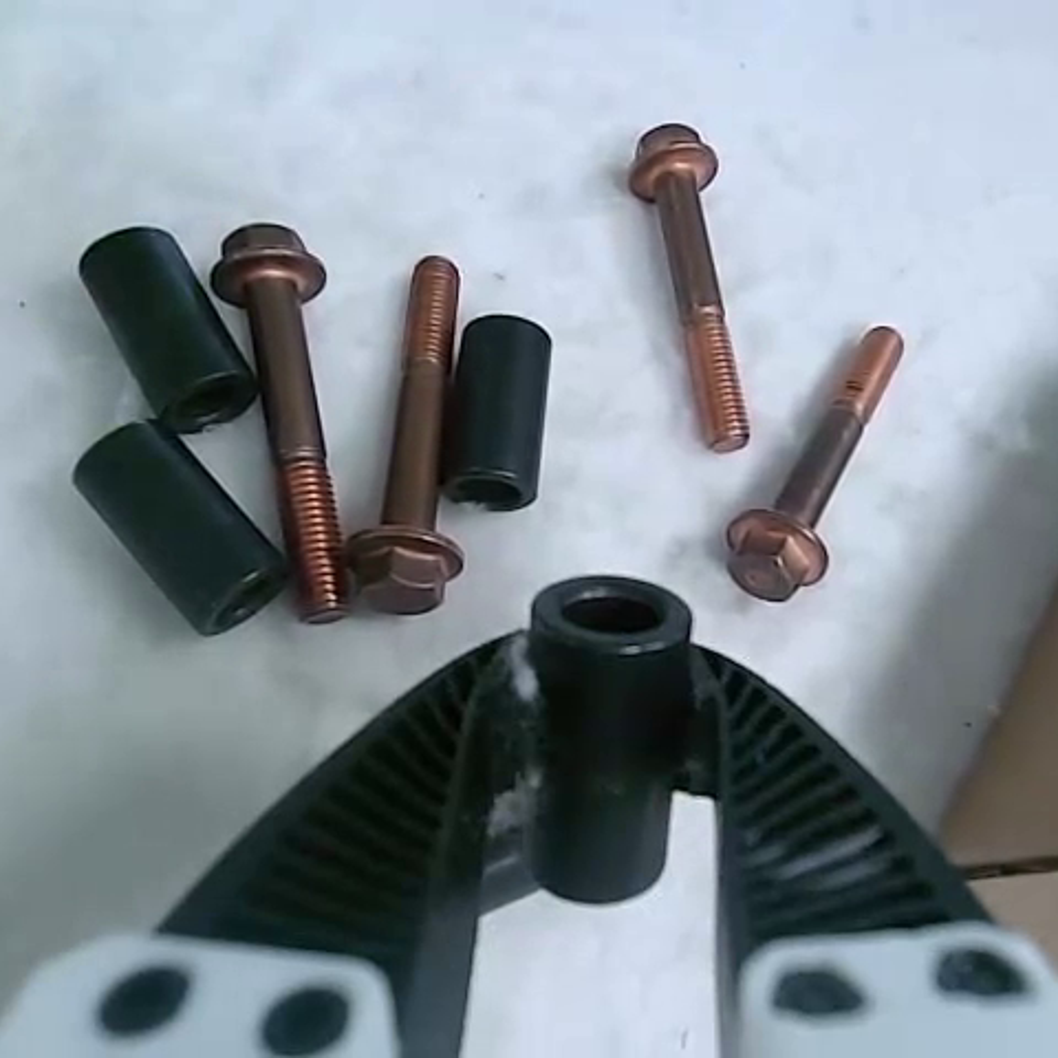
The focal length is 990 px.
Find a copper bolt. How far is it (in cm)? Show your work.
Location: (677, 164)
Opposite edges: (667, 124), (704, 435)
Span in the image = √((704 − 667)² + (435 − 124)²) = 313 px
True span ≈ 7.3 cm
Depth = focal length × true span / span in the image = 990 × 7.3 / 313 = 23.1 cm
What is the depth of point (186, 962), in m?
0.08
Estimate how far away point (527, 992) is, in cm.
16.1
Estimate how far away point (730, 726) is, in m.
0.11
